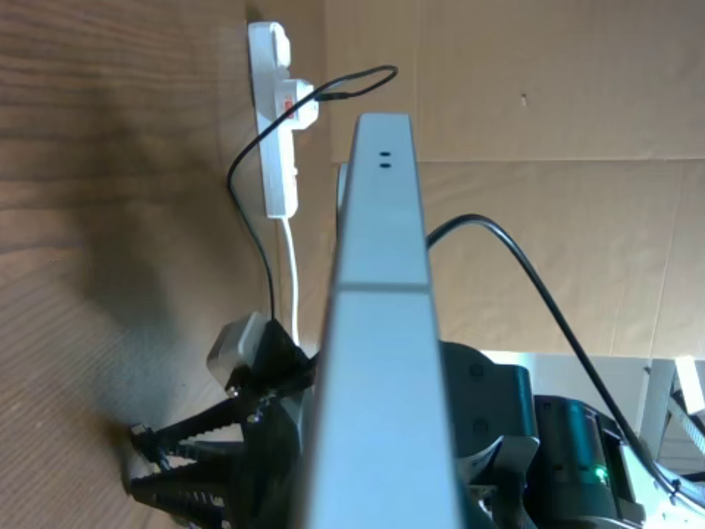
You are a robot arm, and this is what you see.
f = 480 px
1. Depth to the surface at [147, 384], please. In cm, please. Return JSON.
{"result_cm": 32}
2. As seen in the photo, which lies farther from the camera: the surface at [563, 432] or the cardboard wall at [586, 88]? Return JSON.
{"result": "cardboard wall at [586, 88]"}
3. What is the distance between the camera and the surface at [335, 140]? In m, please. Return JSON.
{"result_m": 0.95}
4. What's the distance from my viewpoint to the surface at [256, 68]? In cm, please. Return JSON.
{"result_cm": 50}
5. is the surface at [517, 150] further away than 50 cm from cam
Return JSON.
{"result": true}
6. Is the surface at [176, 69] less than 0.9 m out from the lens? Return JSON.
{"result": true}
